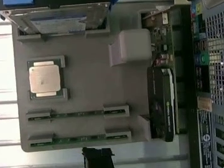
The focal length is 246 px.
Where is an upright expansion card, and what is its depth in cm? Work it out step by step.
Pixel: (162, 101)
Opposite edges: (159, 67), (163, 139)
Size in the image = √((163 - 159)² + (139 - 67)²) = 72 px
Real size ≈ 9.0 cm
Depth = focal length × real size / size in the image = 246 × 9.0 / 72 = 30.8 cm
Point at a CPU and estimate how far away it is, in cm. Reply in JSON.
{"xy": [43, 81], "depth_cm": 34.7}
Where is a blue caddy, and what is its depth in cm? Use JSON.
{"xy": [53, 5], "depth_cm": 21.7}
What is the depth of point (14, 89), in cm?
37.0
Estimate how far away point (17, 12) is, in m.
0.23
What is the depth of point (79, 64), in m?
0.36
